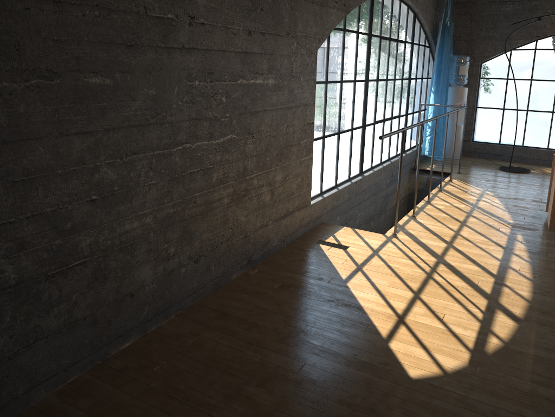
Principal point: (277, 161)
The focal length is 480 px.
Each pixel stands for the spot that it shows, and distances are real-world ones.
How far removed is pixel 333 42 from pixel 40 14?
28669mm

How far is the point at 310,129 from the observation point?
11.6 ft

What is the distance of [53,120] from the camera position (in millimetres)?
1719

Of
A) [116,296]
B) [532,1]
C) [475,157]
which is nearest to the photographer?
[116,296]

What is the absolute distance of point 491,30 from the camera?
6775 mm

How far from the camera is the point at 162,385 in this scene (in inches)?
75.5

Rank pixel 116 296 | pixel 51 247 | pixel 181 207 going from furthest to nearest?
pixel 181 207
pixel 116 296
pixel 51 247

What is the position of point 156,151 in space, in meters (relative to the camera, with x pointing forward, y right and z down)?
(2.18, -0.55, -0.05)

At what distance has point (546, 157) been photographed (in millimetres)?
6676

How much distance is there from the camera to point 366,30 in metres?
26.1

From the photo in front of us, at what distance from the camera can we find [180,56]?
224cm

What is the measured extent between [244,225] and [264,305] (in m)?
0.54

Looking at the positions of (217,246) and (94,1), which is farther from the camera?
(217,246)

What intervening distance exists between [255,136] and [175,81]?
0.78 meters

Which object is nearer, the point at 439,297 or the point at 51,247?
the point at 51,247

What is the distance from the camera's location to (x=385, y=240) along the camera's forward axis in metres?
3.59

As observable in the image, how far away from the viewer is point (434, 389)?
1.94 meters

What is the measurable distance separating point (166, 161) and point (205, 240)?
57 centimetres

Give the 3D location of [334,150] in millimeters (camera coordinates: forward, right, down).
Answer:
(17994, 2130, -423)

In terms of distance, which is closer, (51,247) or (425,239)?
(51,247)

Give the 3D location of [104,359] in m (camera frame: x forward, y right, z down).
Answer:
(2.07, -0.75, 0.85)

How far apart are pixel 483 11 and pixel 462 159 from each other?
6.98 feet

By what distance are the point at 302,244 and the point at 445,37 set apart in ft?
13.7
